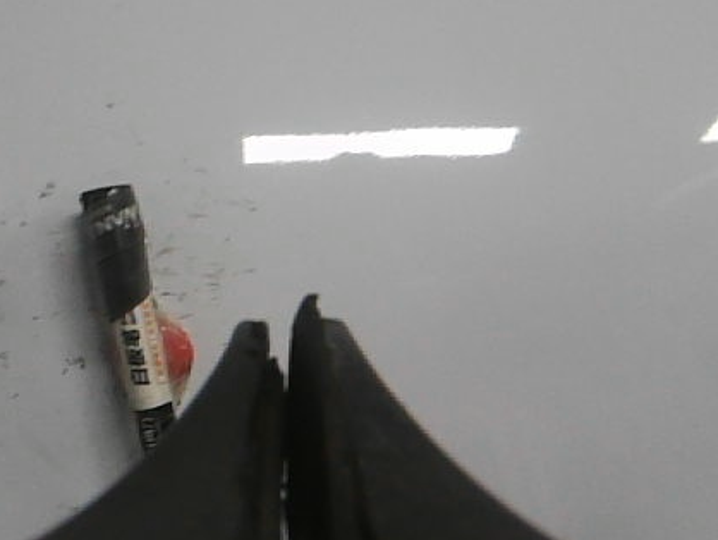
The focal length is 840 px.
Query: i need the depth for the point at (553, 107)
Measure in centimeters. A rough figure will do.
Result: 35 centimeters
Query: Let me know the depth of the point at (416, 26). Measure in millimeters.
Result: 339 millimeters
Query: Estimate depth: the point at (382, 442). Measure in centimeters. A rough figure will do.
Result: 9 centimeters
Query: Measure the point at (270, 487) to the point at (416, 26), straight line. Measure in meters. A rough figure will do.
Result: 0.28 meters
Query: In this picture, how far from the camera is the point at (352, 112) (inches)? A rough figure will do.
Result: 13 inches
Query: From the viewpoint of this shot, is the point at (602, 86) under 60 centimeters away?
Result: yep
